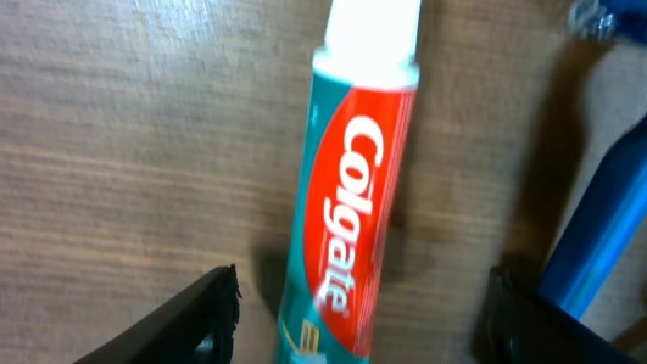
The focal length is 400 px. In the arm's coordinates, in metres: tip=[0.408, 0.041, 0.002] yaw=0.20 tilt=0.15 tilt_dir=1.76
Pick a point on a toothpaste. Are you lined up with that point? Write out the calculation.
Toothpaste: at (357, 189)
Going straight down, the gripper lands at: (361, 284)
Gap right in the picture ≈ 0.000 m
Gap up in the picture ≈ 0.029 m
Picture right, in the arm's axes = (cos(yaw), sin(yaw)) = (cos(0.20), sin(0.20)) = (0.980, 0.199)
Picture up, in the arm's axes = (-sin(yaw), cos(yaw)) = (-0.199, 0.980)
Move = gap right × picture right + gap up × picture up = 0.000 × (0.980, 0.199) + 0.029 × (-0.199, 0.980) = (-0.006, 0.028) m
New position = tip + move = (0.408, 0.041) + (-0.006, 0.028) = (0.402, 0.069) m
Distance to move = √((-0.006)² + 0.028²) = 0.029 m
Lined up (within 0.02 m)? 0.029 ≥ 0.02, so no
